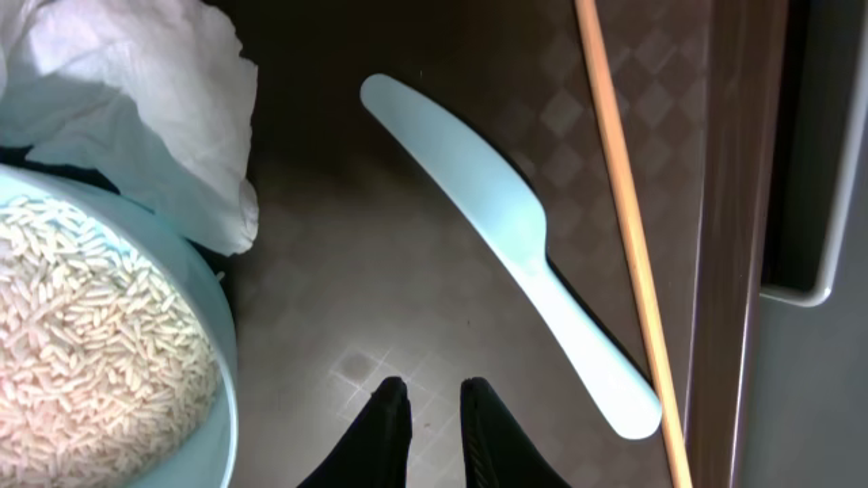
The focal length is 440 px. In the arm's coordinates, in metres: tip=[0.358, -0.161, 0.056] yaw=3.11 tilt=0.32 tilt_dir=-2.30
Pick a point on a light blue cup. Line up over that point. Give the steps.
Light blue cup: at (200, 465)
Going straight down, the gripper lands at: (398, 306)
Error right in the picture ≈ -0.063 m
Error up in the picture ≈ -0.040 m
Picture right, in the arm's axes = (cos(yaw), sin(yaw)) = (cos(3.11), sin(3.11)) = (-1.000, 0.032)
Picture up, in the arm's axes = (-sin(yaw), cos(yaw)) = (-0.032, -1.000)
Move = error right × picture right + error up × picture up = -0.063 × (-1.000, 0.032) + (-0.040) × (-0.032, -1.000) = (0.064, 0.038) m
New position = tip + move = (0.358, -0.161) + (0.064, 0.038) = (0.422, -0.123) m
Length of the move = √(0.064² + 0.038²) = 0.074 m
Already lined up (within 0.02 m)? 0.074 ≥ 0.02, so no
